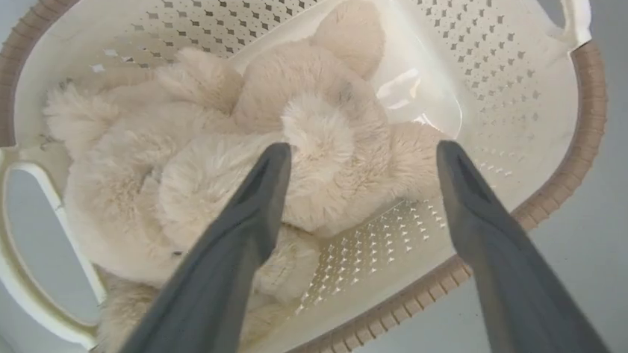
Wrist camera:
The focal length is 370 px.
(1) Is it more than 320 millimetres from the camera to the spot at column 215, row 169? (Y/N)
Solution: N
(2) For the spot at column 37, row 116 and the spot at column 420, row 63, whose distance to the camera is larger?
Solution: spot at column 420, row 63
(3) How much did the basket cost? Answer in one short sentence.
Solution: The photo doesn't show what the basket cost, so I can't tell.
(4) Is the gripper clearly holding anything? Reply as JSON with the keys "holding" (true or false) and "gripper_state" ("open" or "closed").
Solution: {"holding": false, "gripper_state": "open"}
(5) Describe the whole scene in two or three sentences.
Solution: A cream plastic basket with small holes in its sides and a brown rim sits on a plain grey surface. Fluffy, pale beige plush lies inside it, mostly towards the left. Two dark gripper fingers reach into the view from the bottom.
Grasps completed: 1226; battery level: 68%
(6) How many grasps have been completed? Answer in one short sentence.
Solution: 1226 grasps have been completed.
